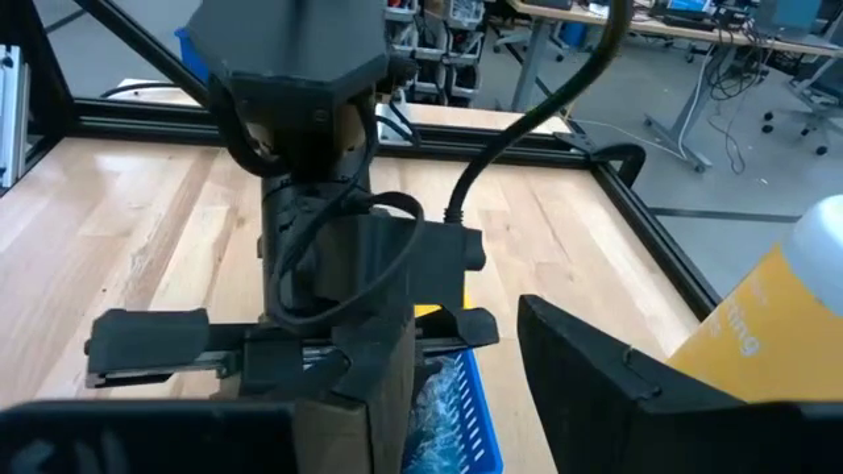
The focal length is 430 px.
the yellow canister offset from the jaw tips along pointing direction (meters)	0.103
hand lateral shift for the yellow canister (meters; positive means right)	0.178
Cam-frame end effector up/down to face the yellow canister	down
